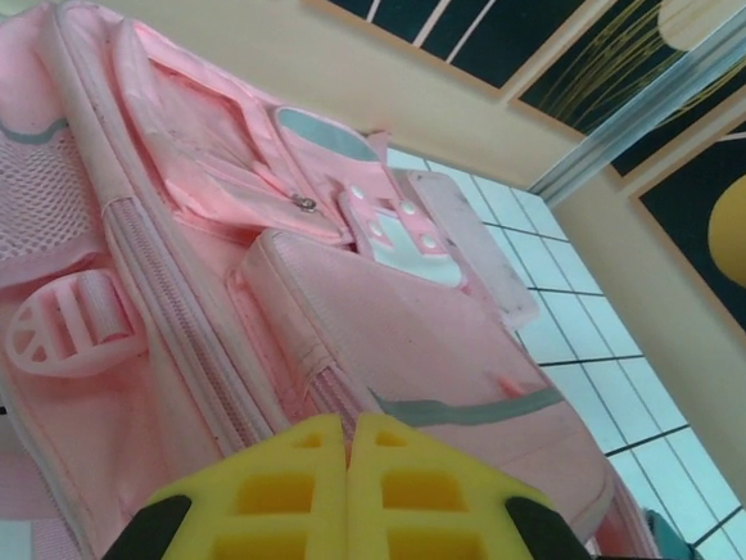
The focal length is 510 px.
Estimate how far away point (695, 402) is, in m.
0.689
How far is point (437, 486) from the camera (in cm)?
7.2
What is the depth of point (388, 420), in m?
0.088
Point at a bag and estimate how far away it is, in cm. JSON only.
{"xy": [185, 265], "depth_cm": 15.8}
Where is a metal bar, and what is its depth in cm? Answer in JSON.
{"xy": [731, 43], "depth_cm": 70.1}
